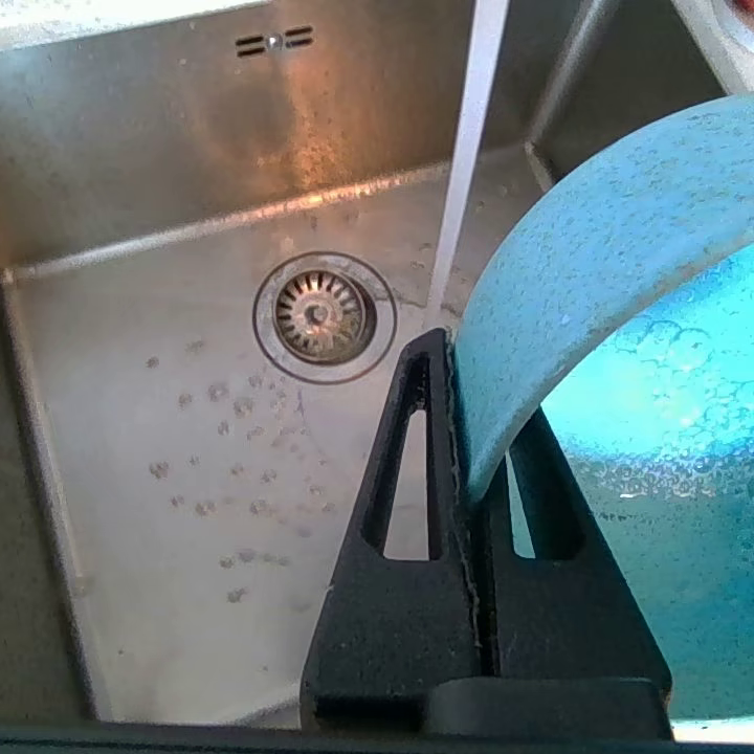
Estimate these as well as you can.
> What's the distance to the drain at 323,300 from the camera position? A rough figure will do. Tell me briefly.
Somewhere near 561 mm.
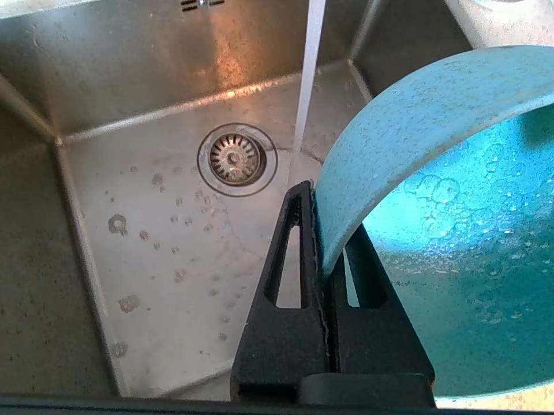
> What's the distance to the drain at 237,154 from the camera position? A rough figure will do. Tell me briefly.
Somewhere near 551 mm.
